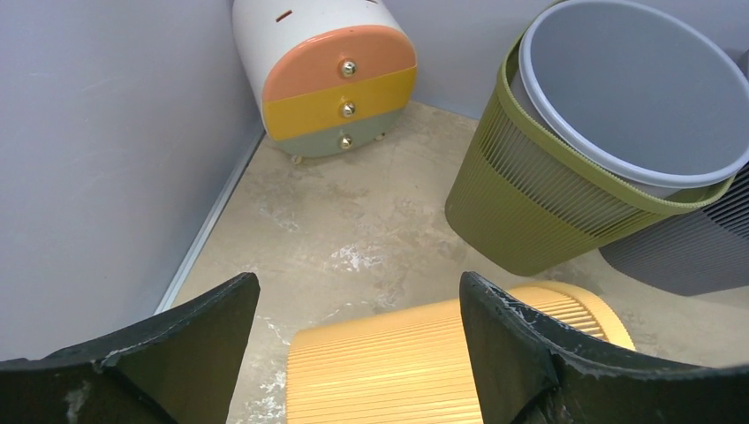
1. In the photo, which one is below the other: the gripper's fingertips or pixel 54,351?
Pixel 54,351
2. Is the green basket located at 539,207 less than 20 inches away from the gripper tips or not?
Yes
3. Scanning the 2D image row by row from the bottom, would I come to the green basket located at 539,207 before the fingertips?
No
